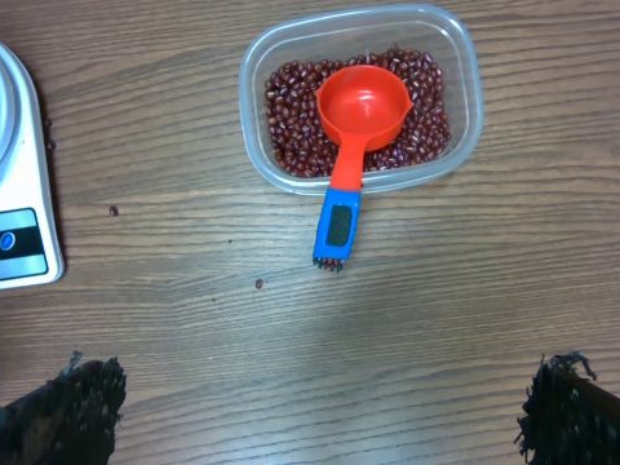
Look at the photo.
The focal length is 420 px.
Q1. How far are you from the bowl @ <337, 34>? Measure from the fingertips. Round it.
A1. Approx. 10 in.

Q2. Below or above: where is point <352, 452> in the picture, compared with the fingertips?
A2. Below.

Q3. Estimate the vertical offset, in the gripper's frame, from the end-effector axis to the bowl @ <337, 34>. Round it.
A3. Up: 3 in.

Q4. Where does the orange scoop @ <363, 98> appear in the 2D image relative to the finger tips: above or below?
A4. Above.

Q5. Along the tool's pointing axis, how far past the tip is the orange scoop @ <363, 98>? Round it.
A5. Approx. 10 in.

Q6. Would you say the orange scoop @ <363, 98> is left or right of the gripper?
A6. Right.

